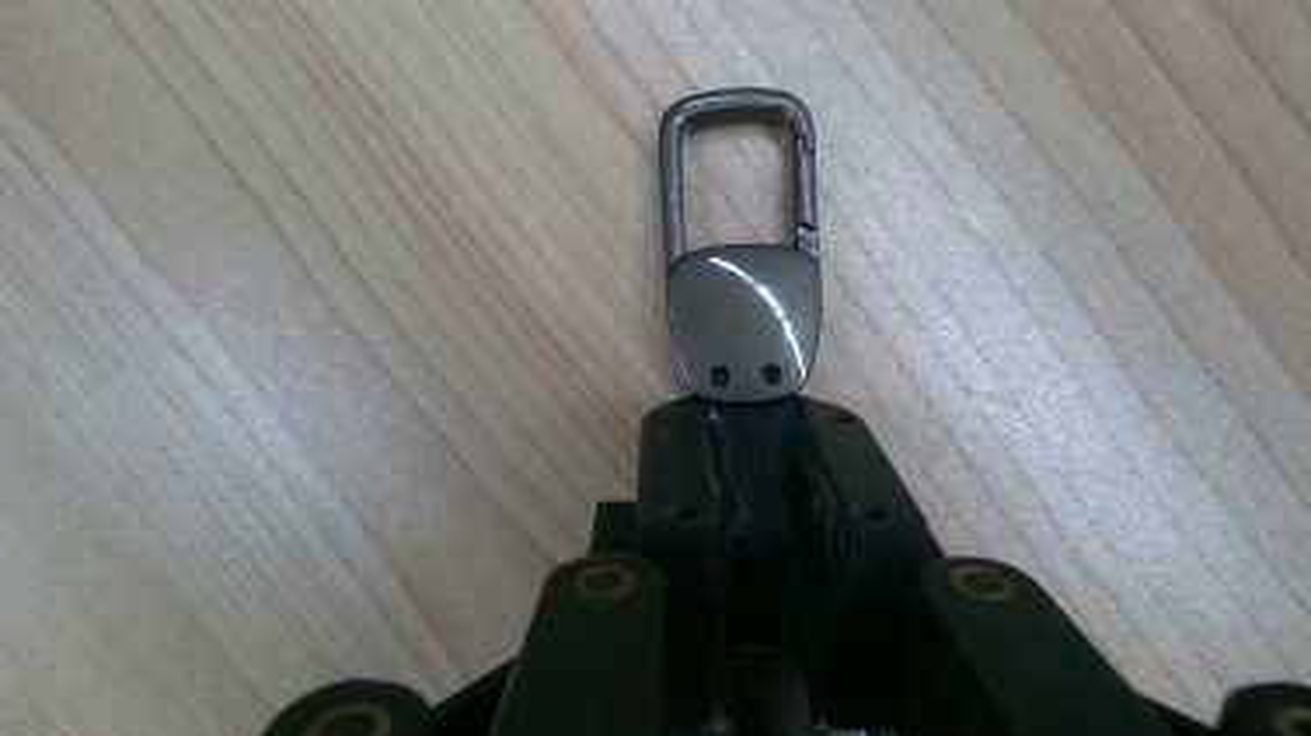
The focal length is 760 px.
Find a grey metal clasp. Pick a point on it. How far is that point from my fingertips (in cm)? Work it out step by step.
Where the fingertips would meet: pixel (742, 462), depth ≈ 11.2 cm
Grey metal clasp: pixel (740, 287), depth ≈ 8.4 cm
Ahead = object depth - fingertip depth = 8.4 - 11.2 = -2.8 cm
Right of the fingertips ≈ -0.2 cm
Down from the fingertips ≈ -2.1 cm
Distance = √(ahead² + right² + down²) = √((-2.8)² + (-0.2)² + (-2.1)²) = 3.5 cm
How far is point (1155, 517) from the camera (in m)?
0.109
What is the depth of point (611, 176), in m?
0.108
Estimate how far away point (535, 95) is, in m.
0.108
